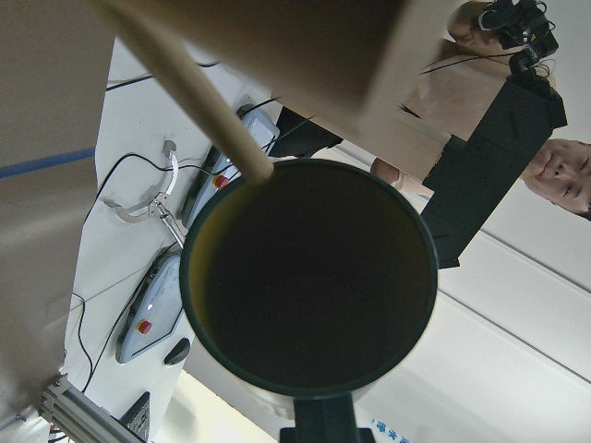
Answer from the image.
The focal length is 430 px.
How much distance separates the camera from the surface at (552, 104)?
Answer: Approximately 771 millimetres.
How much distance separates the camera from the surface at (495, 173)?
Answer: Approximately 852 millimetres.
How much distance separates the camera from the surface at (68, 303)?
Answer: Approximately 539 millimetres.
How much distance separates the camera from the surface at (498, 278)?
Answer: Approximately 2232 millimetres.
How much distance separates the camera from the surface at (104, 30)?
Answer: Approximately 369 millimetres.
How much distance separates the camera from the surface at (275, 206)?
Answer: Approximately 151 millimetres.
